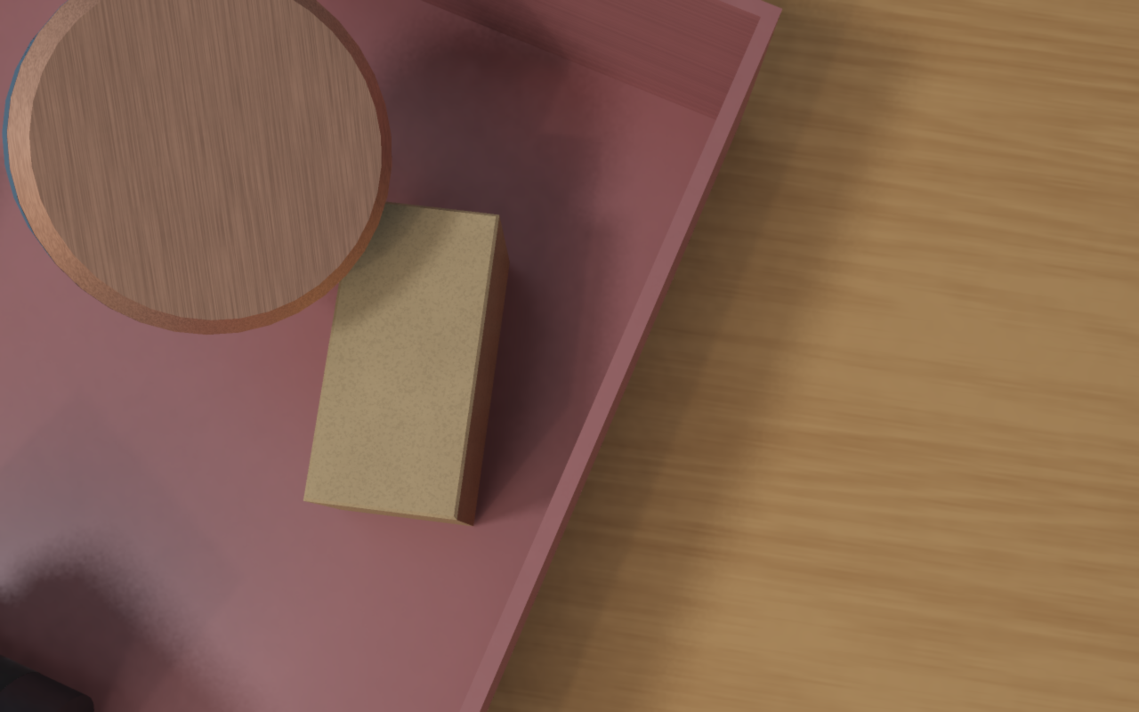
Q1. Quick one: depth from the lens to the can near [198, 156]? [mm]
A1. 260 mm

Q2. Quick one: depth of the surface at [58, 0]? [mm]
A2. 373 mm

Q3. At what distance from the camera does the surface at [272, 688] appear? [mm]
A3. 335 mm

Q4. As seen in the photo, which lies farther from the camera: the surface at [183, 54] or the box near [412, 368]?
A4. the box near [412, 368]

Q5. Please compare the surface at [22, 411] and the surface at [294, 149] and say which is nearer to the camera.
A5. the surface at [294, 149]

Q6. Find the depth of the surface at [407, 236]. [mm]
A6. 306 mm

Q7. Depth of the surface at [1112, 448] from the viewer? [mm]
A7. 349 mm

